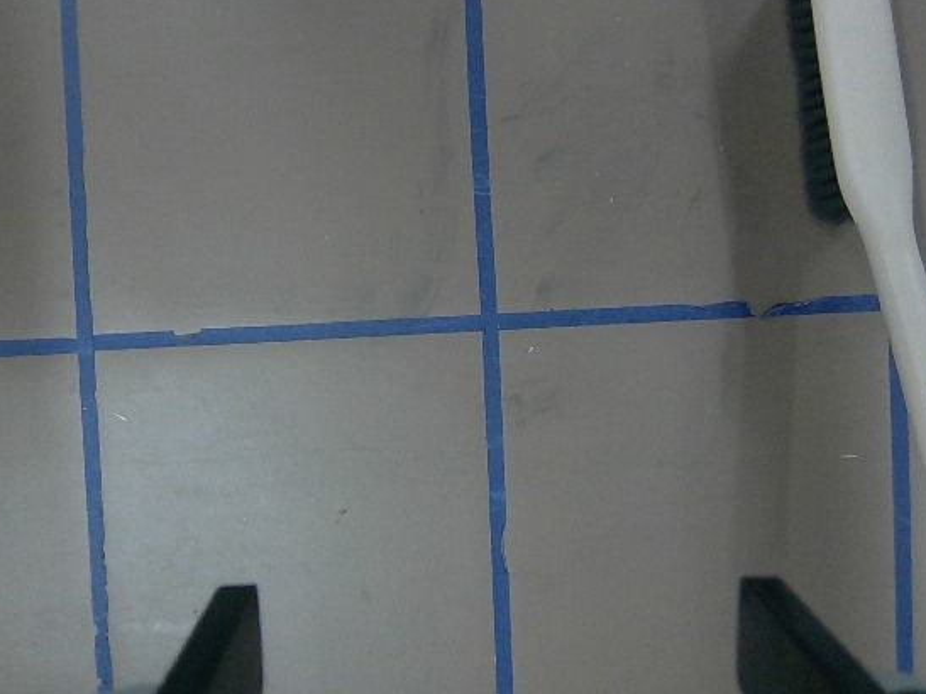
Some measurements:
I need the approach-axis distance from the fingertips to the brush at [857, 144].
25.7 centimetres.
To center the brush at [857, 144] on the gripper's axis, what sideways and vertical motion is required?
Right: 20.5 centimetres; up: 12.3 centimetres.
